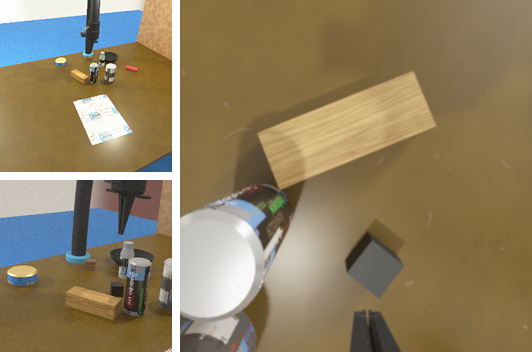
Question: Work out how much the end effector should move sideways and vertically to point at the can at <221, 253>. Use inches. Use a full sentence.
Answer: Pointing the fingers straight at the can at <221, 253> calls for a shift of 2.5 inches left and 0.3 inches up.

Question: how far are the fingertips from the block at <374, 264> (inches)? Use a full sentence.
Answer: From the fingertips, the distance to the block at <374, 264> comes to 6.0 inches.

Question: Along the approach vector, what's the offset from the TCP to the can at <221, 253> (inches)? Use a full sentence.
Answer: Along the tool axis, the can at <221, 253> sits beyond the tool tip by 1.8 inches.

